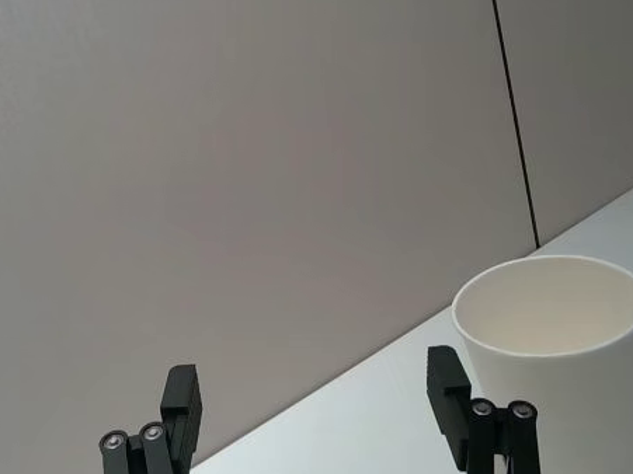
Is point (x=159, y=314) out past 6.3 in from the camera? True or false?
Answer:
true
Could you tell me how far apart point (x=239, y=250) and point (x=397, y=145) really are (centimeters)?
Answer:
15.7
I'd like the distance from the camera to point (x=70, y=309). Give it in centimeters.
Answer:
34.9
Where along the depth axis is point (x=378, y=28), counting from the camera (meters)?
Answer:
0.417
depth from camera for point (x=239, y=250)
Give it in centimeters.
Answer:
40.0
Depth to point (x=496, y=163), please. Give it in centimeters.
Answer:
51.2
